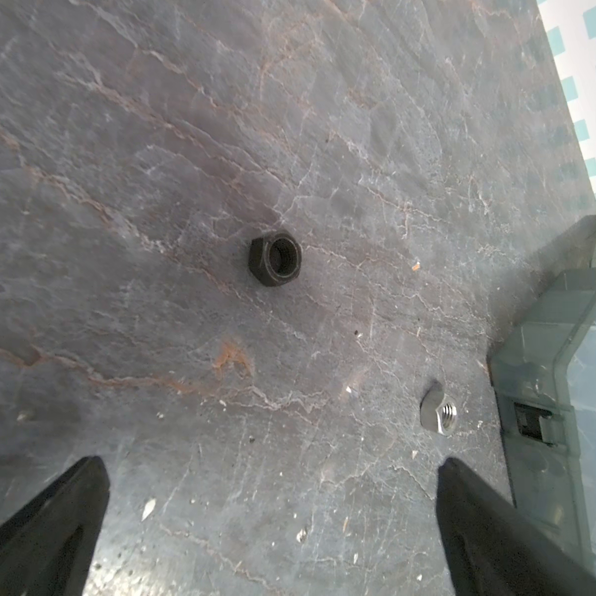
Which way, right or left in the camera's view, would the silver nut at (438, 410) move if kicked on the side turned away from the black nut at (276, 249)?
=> left
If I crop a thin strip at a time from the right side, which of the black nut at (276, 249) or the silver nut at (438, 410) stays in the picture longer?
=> the black nut
